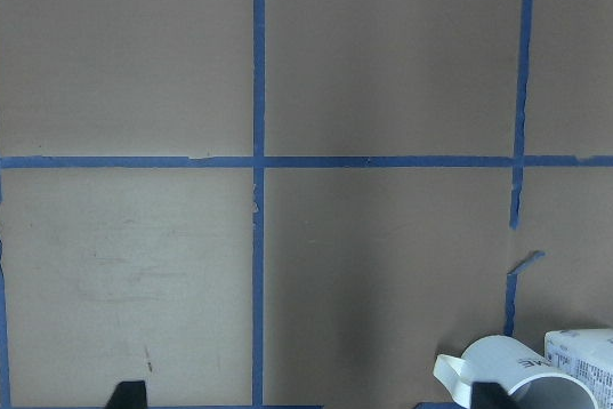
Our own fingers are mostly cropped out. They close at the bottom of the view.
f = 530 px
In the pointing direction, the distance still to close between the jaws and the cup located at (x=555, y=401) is 285 mm.
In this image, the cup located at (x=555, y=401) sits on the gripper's right.
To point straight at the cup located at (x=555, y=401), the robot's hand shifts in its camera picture down.
